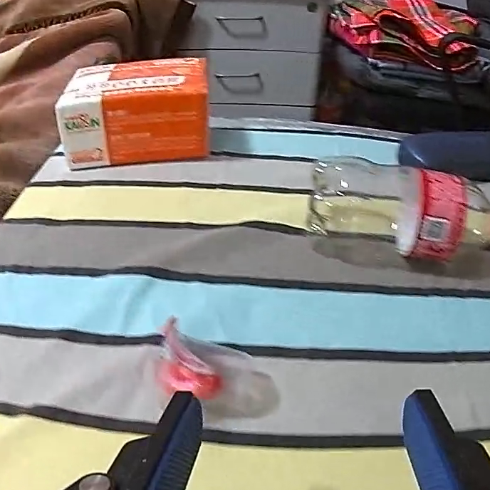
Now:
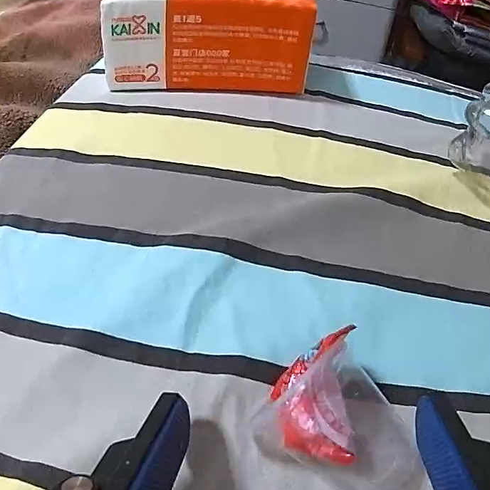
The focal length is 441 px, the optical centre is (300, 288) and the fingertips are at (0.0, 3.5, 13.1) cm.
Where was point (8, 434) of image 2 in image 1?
[18, 393]
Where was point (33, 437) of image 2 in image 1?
[34, 394]
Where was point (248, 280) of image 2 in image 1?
[163, 290]
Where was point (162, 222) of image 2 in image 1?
[108, 260]
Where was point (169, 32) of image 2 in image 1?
[106, 124]
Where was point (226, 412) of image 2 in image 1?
[146, 370]
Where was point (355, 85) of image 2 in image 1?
[252, 142]
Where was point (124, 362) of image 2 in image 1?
[89, 346]
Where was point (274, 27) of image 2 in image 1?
[180, 111]
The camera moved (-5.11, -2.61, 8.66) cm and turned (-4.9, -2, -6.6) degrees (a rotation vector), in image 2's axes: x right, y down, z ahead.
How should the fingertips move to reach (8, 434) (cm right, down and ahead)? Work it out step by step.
Match in image 1: (18, 393)
Lens distortion: too large to triangulate
Estimated depth ≈ 11.4 cm
Right of the camera ≈ -9.5 cm
Down from the camera ≈ 4.8 cm
From the fingertips = (right, down, depth) - fingertips = (-9.5, 4.8, 11.4) - (0.0, 3.5, 13.1) = (-9.5, 1.3, -1.7) cm
Between the fingers? no
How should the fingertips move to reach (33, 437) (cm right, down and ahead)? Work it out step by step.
Match in image 1: (34, 394)
Lens distortion: too large to triangulate
Estimated depth ≈ 11.6 cm
Right of the camera ≈ -8.5 cm
Down from the camera ≈ 4.8 cm
From the fingertips = (right, down, depth) - fingertips = (-8.5, 4.8, 11.6) - (0.0, 3.5, 13.1) = (-8.5, 1.3, -1.5) cm
Between the fingers? no
